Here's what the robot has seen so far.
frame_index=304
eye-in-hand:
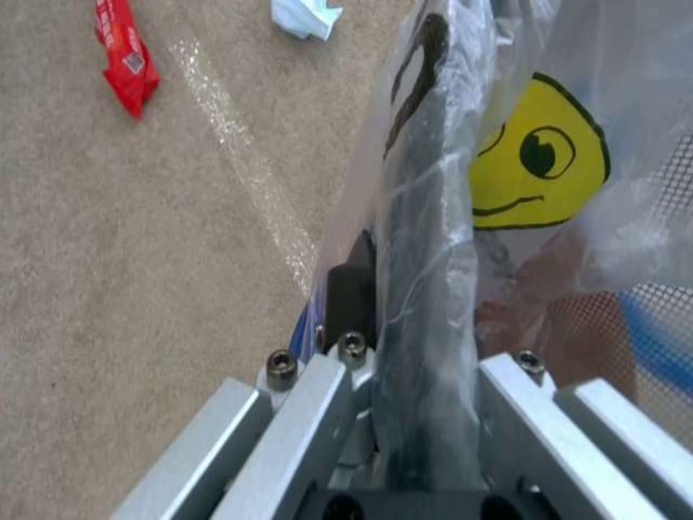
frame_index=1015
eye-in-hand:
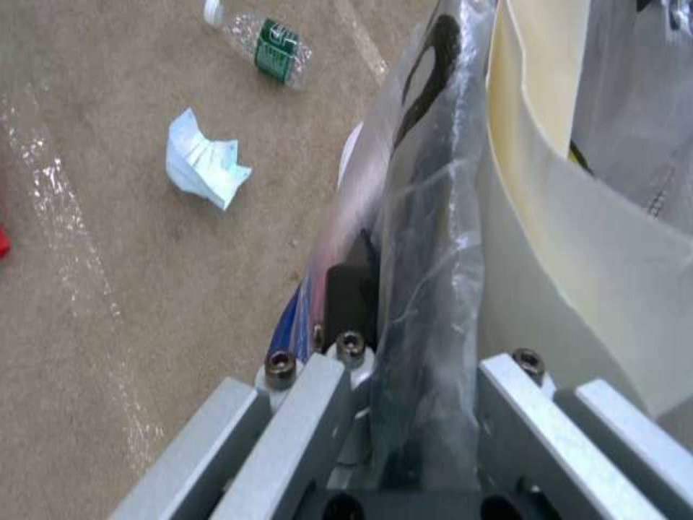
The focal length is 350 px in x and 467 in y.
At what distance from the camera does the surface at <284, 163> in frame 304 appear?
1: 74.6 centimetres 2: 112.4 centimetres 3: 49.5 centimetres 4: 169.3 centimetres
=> 3
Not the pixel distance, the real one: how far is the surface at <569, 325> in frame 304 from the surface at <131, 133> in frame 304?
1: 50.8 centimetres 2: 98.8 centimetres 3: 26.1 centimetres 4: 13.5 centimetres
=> 1
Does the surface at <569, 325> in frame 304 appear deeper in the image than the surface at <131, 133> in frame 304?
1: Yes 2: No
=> 2
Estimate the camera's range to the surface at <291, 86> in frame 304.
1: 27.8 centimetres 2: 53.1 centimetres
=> 2
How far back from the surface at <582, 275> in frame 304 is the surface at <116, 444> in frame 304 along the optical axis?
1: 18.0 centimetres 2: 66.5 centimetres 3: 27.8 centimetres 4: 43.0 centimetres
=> 1
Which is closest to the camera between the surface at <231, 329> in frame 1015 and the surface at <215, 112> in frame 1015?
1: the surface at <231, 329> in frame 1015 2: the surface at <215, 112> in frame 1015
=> 1
